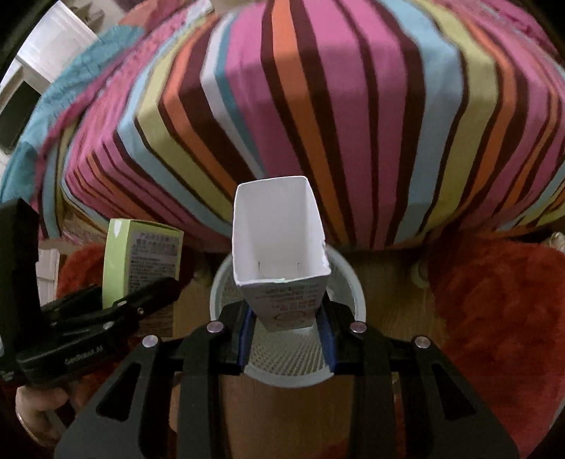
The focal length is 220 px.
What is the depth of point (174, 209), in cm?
24.9
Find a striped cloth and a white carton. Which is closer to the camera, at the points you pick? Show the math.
Striped cloth: pixel (418, 117), depth ~ 11.2 cm
White carton: pixel (269, 236), depth ~ 8.7 cm
Comparison: 8.7 < 11.2
Closer: white carton
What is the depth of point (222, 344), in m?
0.072
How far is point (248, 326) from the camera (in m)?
0.084
